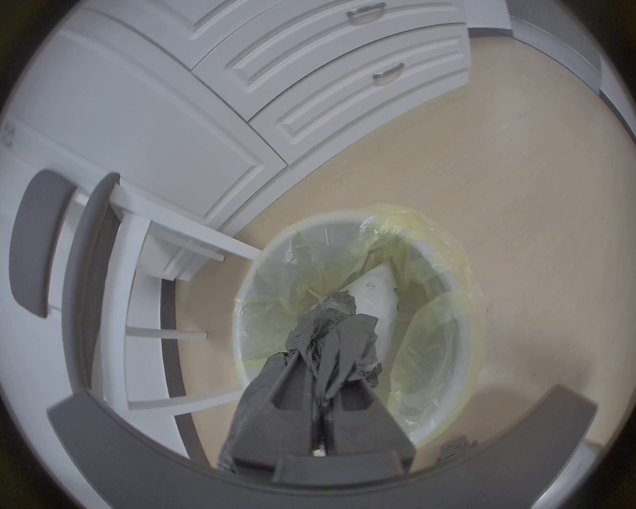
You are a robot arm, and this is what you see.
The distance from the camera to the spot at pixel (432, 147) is 0.370 m.
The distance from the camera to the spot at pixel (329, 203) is 0.478 m.
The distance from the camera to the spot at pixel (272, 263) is 0.187 m.
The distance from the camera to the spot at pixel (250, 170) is 0.458 m.
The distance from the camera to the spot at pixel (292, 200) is 0.556 m.
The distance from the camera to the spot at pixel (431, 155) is 0.367 m.
